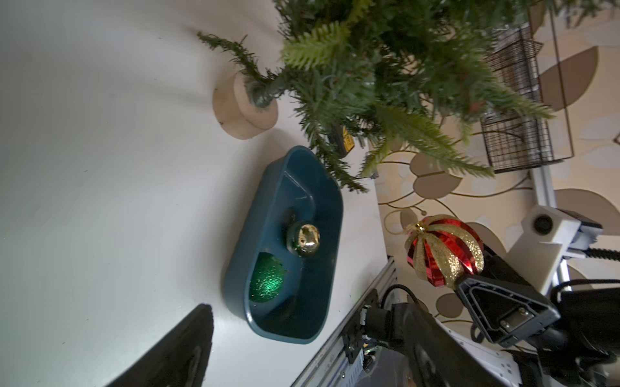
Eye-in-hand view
Of point [315, 213] and point [130, 180], the one in front from the camera's view is point [130, 180].
Seen from the camera, point [195, 232] lies at a depth of 9.8 inches.
Taking depth into account, point [61, 272] and point [196, 74] are 9.1 inches apart.
Seen from the camera, point [61, 272] lies at a depth of 6.6 inches.
